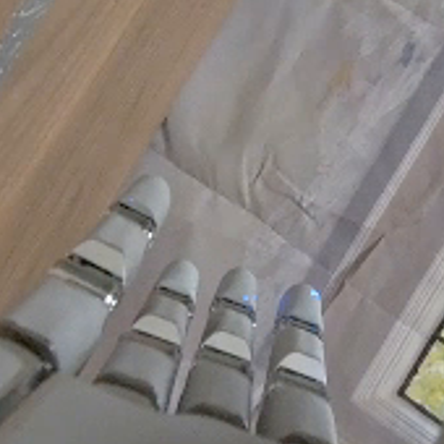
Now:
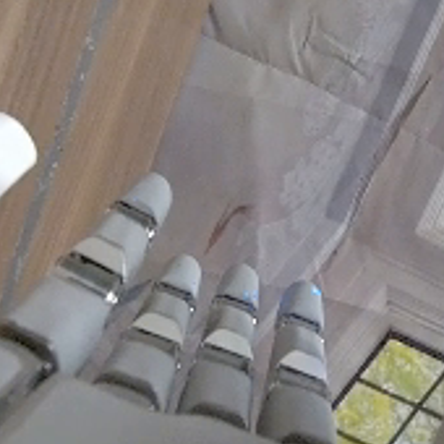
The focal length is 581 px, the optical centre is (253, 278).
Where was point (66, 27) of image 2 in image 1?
out of view
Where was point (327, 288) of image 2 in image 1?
out of view
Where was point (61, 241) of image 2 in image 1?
out of view
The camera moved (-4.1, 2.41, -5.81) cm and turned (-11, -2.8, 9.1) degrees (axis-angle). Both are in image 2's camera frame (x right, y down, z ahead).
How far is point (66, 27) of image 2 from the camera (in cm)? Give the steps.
In image 1: out of view, so can't triangulate
Depth by eye ≈ 26.5 cm
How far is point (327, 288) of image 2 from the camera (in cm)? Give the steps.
In image 1: out of view, so can't triangulate
Depth by eye ≈ 56.5 cm
